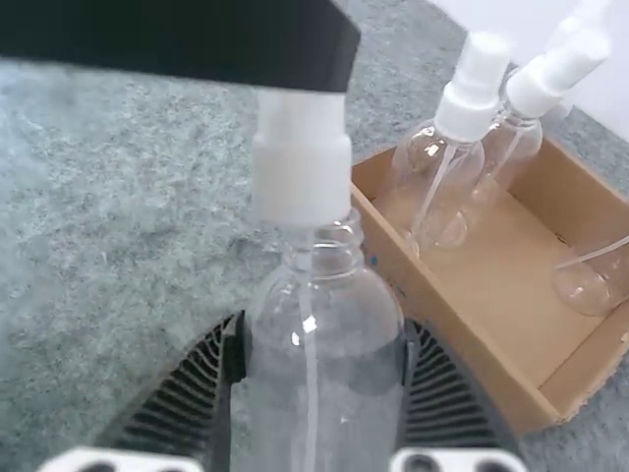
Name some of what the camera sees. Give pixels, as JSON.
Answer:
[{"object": "clear bottle", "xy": [316, 315]}]

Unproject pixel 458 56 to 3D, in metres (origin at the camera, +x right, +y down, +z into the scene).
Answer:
(0.138, -0.186, 0.458)

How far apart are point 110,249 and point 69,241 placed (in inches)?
0.91

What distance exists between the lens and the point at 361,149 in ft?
1.147

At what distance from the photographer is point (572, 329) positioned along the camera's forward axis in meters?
0.293

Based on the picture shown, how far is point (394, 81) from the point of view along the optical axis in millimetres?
413

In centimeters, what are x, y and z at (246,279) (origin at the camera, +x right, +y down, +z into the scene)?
(-4.6, 2.6, 26.4)

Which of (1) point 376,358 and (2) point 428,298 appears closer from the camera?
(1) point 376,358

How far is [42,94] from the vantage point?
31.4 centimetres

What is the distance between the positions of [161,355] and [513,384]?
174 mm

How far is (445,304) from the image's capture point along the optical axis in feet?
0.728

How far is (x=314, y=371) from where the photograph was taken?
115mm

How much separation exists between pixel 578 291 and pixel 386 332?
25.1 cm

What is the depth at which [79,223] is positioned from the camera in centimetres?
26.3

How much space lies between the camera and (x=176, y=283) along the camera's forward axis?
0.832 feet

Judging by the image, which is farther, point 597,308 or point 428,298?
point 597,308

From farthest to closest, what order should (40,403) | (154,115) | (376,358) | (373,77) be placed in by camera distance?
(373,77), (154,115), (40,403), (376,358)

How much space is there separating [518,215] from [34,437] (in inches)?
13.05
